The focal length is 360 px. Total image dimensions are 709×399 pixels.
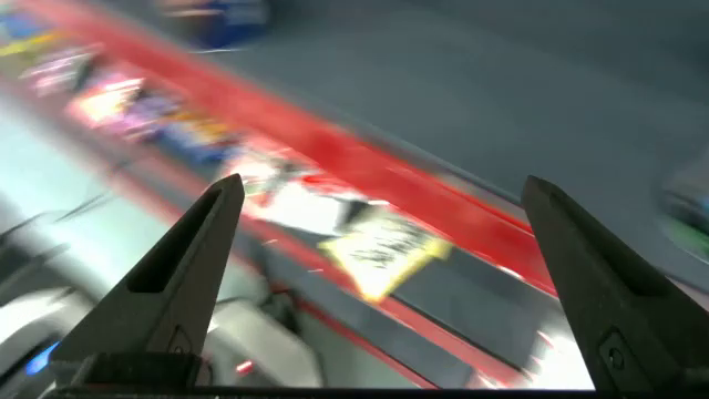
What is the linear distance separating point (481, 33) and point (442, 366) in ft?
2.763

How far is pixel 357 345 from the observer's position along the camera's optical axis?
0.966 meters

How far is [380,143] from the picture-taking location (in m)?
0.236

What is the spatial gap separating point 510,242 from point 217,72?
23.7 centimetres

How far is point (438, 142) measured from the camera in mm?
233

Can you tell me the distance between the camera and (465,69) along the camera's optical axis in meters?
0.265

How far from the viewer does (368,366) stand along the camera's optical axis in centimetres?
101.3

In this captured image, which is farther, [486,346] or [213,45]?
[486,346]

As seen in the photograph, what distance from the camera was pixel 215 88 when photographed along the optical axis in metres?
0.275

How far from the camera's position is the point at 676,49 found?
10.61 inches

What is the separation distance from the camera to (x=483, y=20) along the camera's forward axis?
0.956 feet

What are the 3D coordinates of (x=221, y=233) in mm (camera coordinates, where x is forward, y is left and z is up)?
(96, 34, -9)

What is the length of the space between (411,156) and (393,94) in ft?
0.175

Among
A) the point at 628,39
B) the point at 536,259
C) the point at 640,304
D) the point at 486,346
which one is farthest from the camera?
the point at 486,346

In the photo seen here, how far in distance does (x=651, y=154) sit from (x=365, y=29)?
0.216m

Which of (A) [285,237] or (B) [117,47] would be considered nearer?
(B) [117,47]

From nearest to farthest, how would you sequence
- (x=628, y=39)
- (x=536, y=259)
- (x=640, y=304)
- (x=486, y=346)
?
(x=640, y=304), (x=536, y=259), (x=628, y=39), (x=486, y=346)

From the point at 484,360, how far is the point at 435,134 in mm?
474

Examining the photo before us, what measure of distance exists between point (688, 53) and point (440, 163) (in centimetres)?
21.6

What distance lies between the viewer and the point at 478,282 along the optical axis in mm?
607

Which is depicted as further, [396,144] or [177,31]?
[177,31]

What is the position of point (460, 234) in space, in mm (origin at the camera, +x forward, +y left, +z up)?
(236, -70, -22)

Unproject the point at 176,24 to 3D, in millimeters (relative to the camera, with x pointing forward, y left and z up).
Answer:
(300, 145, 146)
